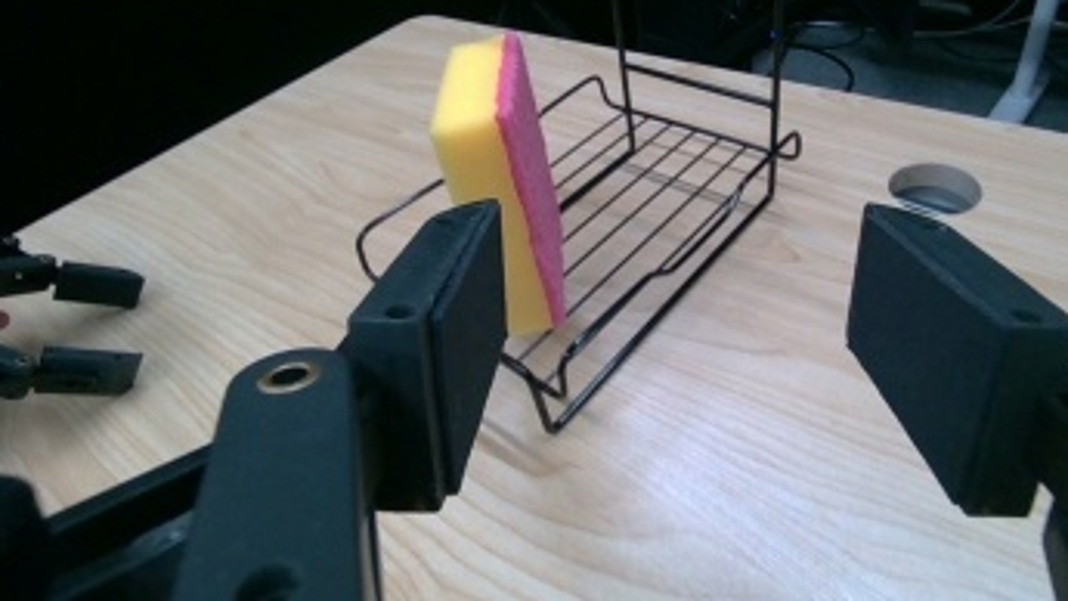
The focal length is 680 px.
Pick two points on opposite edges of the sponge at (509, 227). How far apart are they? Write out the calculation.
True span ≈ 12.2 cm
Opposite edges: (464, 44), (535, 329)
Apparent span = √((535 - 464)² + (329 - 44)²) = 294 px
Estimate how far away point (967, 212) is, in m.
0.37
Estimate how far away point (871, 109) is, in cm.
46.0
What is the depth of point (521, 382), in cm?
32.1
